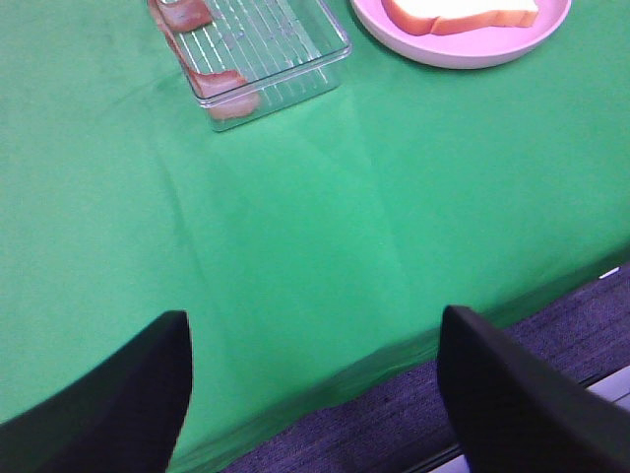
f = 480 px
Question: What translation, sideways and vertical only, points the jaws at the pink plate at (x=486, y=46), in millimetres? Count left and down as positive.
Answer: [-165, -57]

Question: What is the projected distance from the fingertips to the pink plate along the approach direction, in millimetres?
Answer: 371

